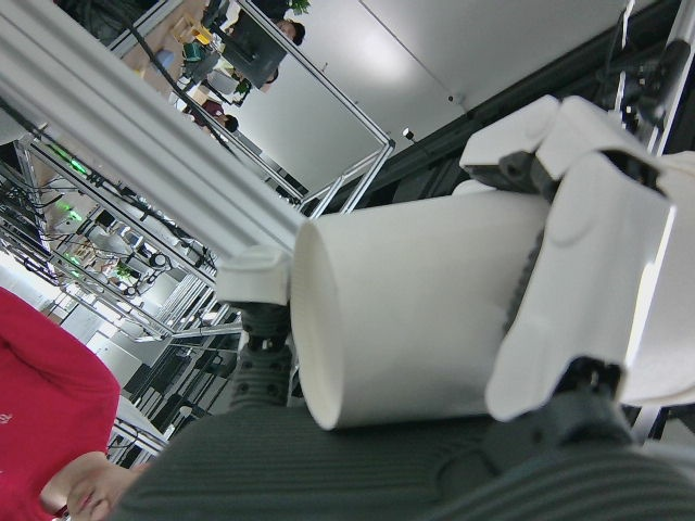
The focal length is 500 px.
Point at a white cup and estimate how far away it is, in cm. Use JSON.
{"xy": [404, 287], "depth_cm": 10.5}
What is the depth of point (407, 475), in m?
0.089
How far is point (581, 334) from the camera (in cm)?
8.3
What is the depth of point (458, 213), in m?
0.113
